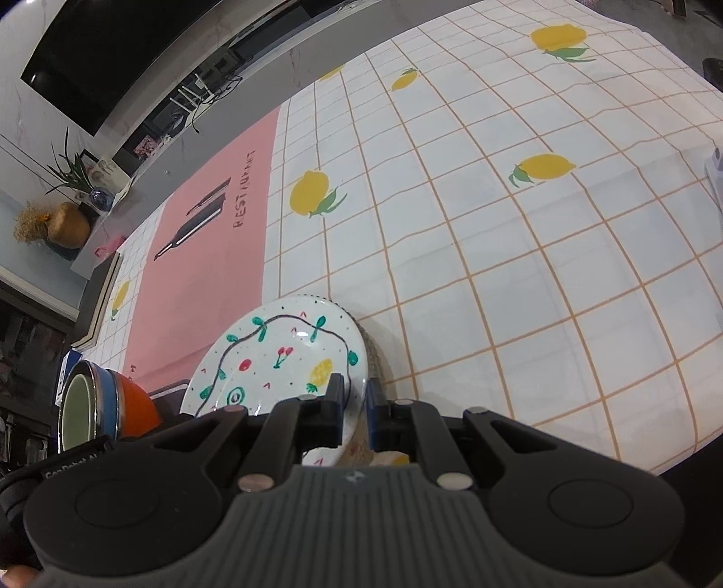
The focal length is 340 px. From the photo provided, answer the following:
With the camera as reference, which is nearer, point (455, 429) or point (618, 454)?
point (455, 429)

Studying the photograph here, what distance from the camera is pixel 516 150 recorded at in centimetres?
22.1

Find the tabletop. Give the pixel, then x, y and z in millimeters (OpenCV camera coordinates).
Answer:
[519,253], at (100, -32, 190)

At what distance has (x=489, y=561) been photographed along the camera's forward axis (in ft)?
0.117

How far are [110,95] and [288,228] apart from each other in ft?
5.800

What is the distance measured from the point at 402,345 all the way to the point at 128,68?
6.070 ft

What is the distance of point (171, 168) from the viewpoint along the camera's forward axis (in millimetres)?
1481

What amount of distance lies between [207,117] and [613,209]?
5.375ft

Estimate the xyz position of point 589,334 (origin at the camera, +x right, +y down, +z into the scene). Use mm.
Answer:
(125, 16, 150)

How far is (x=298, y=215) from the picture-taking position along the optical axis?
0.317 metres

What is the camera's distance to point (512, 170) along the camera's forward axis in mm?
215

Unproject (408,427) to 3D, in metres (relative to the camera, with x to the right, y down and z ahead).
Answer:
(0.015, 0.034, 0.090)

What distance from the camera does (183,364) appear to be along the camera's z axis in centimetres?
31.6

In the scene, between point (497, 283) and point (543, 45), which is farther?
point (543, 45)

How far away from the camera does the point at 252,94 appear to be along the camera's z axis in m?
1.255

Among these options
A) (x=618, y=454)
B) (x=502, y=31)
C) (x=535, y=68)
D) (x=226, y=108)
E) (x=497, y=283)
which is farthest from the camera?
(x=226, y=108)

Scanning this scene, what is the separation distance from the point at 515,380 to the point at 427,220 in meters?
0.129

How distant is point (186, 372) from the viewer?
309mm
